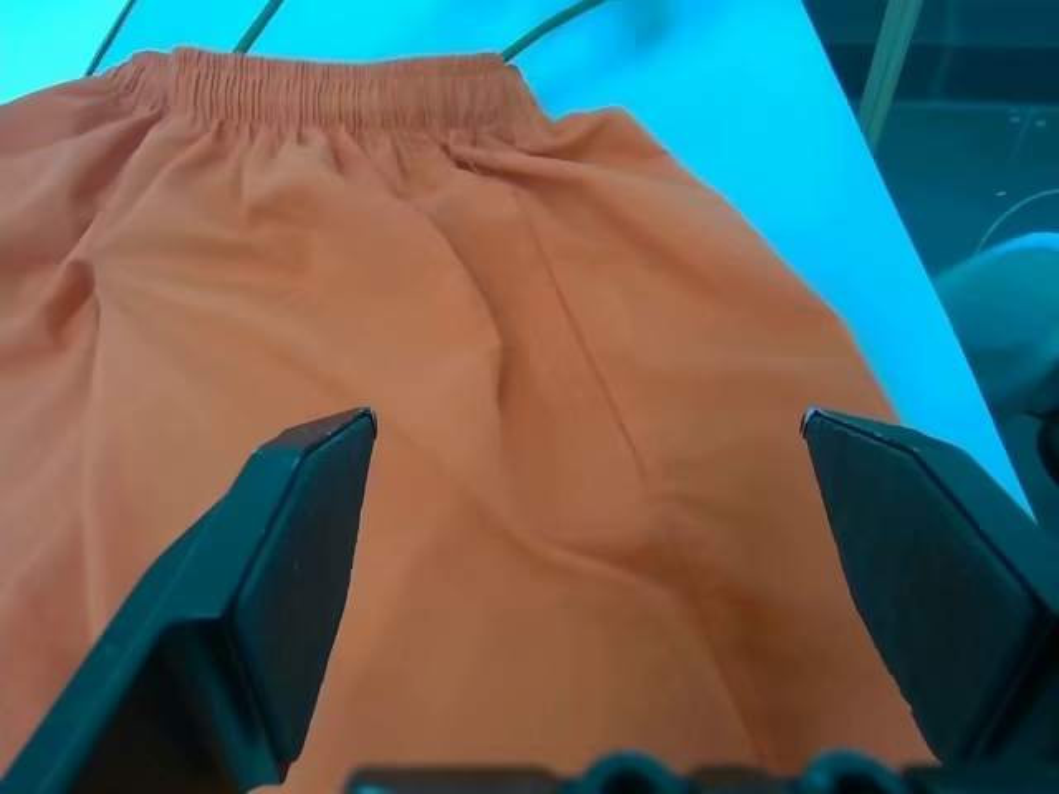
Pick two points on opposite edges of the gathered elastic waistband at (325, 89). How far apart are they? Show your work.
Actual span: about 16.7 cm
Edges: (114, 85), (531, 94)
Span in the image = sqrt((531 - 114)^2 + (94 - 85)^2) = 417 px
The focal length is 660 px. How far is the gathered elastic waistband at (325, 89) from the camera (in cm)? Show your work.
Depth = focal length * actual span / span in the image = 660 * 16.7 / 417 = 26.4 cm
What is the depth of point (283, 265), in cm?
21.1
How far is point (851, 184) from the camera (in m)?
0.229
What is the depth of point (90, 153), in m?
0.240
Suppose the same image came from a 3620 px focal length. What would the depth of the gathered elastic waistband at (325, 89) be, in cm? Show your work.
Depth = focal length * actual span / span in the image = 3620 * 16.7 / 417 = 145.0 cm
